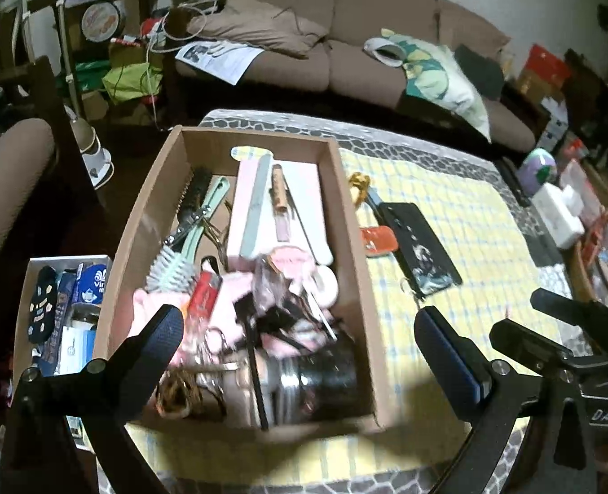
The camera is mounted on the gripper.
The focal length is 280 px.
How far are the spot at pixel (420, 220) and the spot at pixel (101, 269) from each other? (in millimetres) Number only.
626
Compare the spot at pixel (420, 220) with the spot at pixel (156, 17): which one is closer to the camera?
spot at pixel (420, 220)
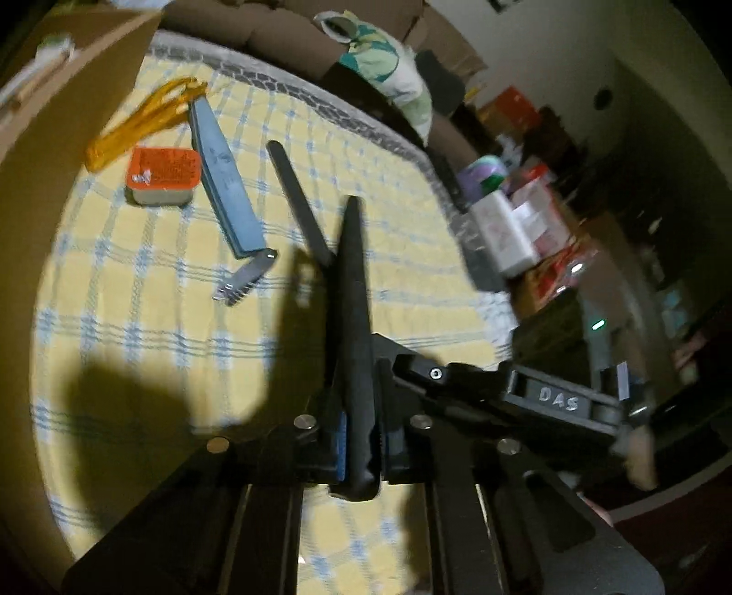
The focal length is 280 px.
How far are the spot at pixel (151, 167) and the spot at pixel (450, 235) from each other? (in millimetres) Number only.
418
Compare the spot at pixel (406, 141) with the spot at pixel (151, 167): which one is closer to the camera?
spot at pixel (151, 167)
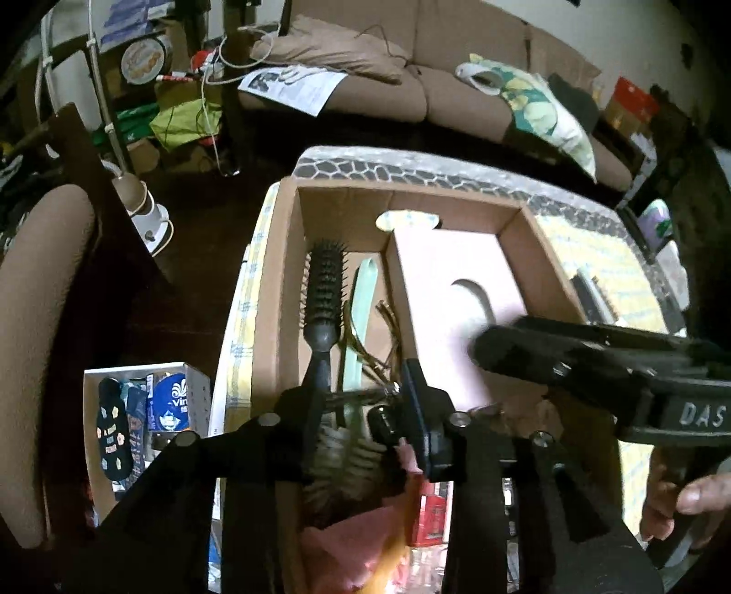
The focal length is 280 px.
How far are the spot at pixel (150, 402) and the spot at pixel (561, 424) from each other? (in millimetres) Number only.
526
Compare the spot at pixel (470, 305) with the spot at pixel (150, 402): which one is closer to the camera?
spot at pixel (470, 305)
